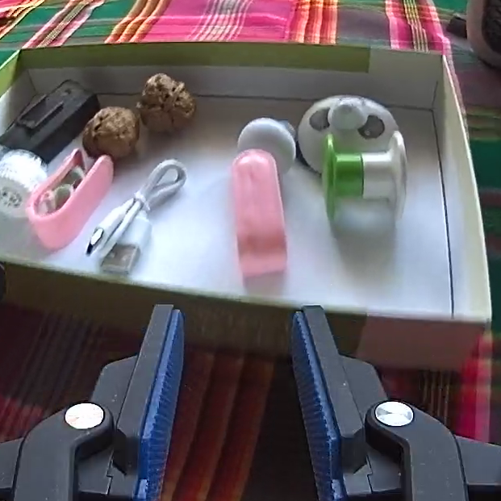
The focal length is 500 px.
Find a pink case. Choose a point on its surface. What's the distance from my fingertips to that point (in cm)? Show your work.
Where the fingertips would meet: pixel (236, 332), depth ≈ 12.9 cm
Pink case: pixel (256, 188), depth ≈ 18.2 cm
Ahead = object depth − fingertip depth = 18.2 − 12.9 = 5.3 cm
Right of the fingertips ≈ 0.8 cm
Down from the fingertips ≈ -3.9 cm
Total distance = √(ahead² + right² + down²) = √(5.3² + 0.8² + (-3.9)²) = 6.6 cm
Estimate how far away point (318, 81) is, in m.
0.25
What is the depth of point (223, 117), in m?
0.25
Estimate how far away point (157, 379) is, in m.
0.09
